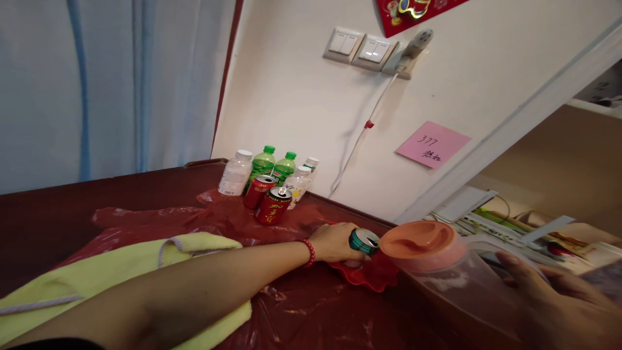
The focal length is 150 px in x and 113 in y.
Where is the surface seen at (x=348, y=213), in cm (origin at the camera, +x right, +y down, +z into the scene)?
(15.5, 18.6, 56.0)

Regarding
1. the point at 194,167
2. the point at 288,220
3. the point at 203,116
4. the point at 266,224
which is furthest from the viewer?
the point at 194,167

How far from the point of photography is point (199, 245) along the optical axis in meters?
0.240

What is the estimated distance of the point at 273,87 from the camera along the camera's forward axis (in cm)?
50.3

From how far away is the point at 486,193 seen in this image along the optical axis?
527mm

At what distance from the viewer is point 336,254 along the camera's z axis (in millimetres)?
268

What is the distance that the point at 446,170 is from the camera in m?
0.488

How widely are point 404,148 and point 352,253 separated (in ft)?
1.403

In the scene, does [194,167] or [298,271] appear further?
[194,167]

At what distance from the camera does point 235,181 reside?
40.8 centimetres

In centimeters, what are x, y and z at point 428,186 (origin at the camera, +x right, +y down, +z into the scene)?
(41.5, 5.5, 51.8)

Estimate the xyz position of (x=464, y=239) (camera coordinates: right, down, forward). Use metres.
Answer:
(0.232, 0.124, 0.224)

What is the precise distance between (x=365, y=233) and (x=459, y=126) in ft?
1.557

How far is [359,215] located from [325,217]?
0.512ft

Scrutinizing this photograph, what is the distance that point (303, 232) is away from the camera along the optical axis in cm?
39.3

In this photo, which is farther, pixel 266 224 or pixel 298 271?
pixel 266 224

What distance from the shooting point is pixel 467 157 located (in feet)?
1.518

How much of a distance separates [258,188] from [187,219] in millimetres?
162

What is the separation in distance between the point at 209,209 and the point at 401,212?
2.071ft

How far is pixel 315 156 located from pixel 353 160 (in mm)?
135

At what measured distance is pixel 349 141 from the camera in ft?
1.667

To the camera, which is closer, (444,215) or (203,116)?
(203,116)

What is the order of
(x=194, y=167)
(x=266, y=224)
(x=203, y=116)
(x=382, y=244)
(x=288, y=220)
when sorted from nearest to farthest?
(x=382, y=244) → (x=266, y=224) → (x=288, y=220) → (x=203, y=116) → (x=194, y=167)
